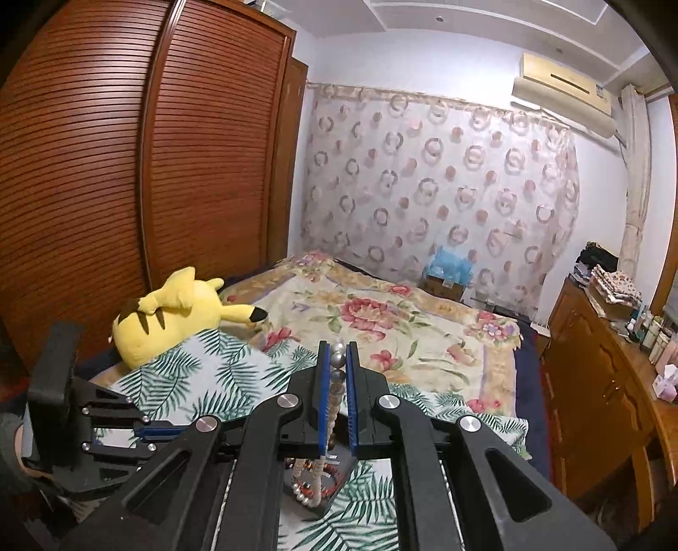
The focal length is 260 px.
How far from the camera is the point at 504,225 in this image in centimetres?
162.5

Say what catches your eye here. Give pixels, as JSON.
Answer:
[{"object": "pearls", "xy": [335, 394]}]

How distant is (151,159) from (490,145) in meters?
2.032

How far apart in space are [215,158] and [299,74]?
154.4cm

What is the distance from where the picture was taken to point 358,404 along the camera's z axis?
3.14 inches

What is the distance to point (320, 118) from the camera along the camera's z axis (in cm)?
195.6

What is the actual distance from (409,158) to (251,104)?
1264 mm

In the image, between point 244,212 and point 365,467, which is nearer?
point 365,467

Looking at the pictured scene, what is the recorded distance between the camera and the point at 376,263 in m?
2.215

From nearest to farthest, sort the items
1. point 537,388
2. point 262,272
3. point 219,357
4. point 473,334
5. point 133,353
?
point 219,357 < point 133,353 < point 537,388 < point 473,334 < point 262,272

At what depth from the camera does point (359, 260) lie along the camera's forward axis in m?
2.268

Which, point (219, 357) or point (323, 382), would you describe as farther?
point (219, 357)

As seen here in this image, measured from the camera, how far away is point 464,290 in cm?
176.0

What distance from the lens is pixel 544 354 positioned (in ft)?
5.007

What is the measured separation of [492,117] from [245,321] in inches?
81.00

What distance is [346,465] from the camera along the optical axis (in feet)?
0.977

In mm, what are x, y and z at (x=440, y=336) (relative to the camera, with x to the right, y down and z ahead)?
(458, 225, 1086)

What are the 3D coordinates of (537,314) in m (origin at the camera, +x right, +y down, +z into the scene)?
(1.624, 0.232, 1.658)
